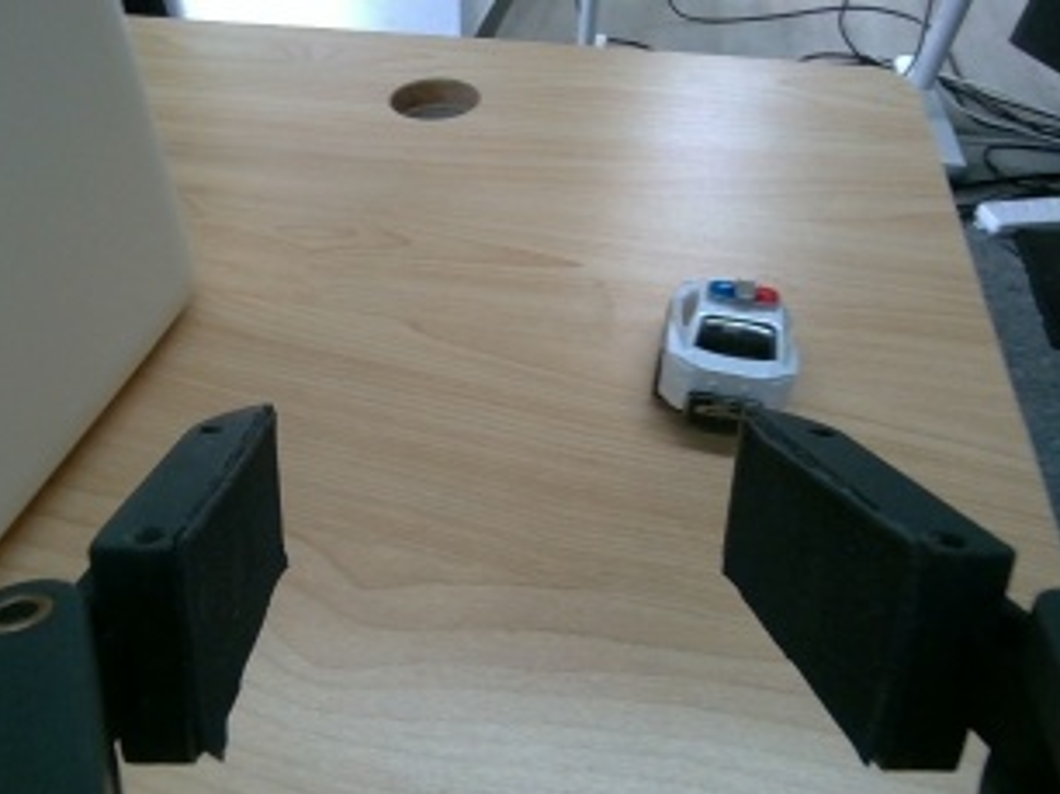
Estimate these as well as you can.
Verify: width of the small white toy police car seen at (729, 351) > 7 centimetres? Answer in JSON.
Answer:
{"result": false}
